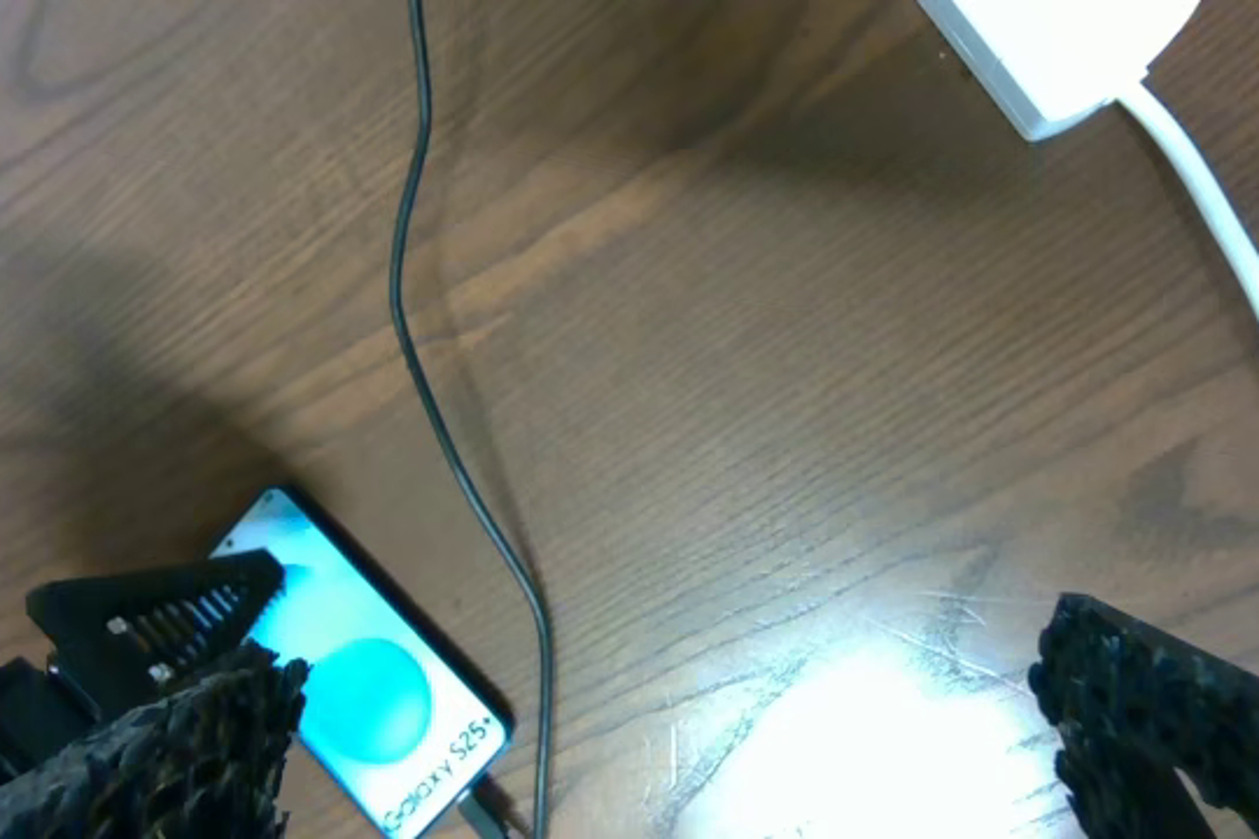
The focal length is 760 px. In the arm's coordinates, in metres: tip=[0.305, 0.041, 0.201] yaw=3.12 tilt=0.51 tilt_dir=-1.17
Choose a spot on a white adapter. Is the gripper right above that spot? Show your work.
White adapter: at (1057, 54)
Going straight down, the gripper lands at: (755, 521)
Offset right in the image ≈ 0.102 m
Offset up in the image ≈ 0.160 m
Image right, in the arm's axes = (cos(yaw), sin(yaw)) = (cos(3.12), sin(3.12)) = (-1.000, 0.022)
Image up, in the arm's axes = (-sin(yaw), cos(yaw)) = (-0.022, -1.000)
Move = offset right · image right + offset up · image up = 0.102 · (-1.000, 0.022) + 0.160 · (-0.022, -1.000) = (-0.106, -0.158) m
Target = tip + move = (0.305, 0.041) + (-0.106, -0.158) = (0.199, -0.117) m
Length of the move = √((-0.106)² + (-0.158)²) = 0.190 m
Lined up (within 0.02 m)? 0.190 ≥ 0.02, so no
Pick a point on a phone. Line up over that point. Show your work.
Phone: at (404, 725)
Going straight down, the gripper lands at: (755, 521)
Offset right in the image ≈ -0.149 m
Offset up in the image ≈ -0.093 m
Image right, in the arm's axes = (cos(yaw), sin(yaw)) = (cos(3.12), sin(3.12)) = (-1.000, 0.022)
Image up, in the arm's axes = (-sin(yaw), cos(yaw)) = (-0.022, -1.000)
Move = offset right · image right + offset up · image up = -0.149 · (-1.000, 0.022) + (-0.093) · (-0.022, -1.000) = (0.151, 0.090) m
Target = tip + move = (0.305, 0.041) + (0.151, 0.090) = (0.456, 0.131) m
Length of the move = √(0.151² + 0.090²) = 0.176 m
Lined up before the move (within 0.02 m)? 0.176 ≥ 0.02, so no
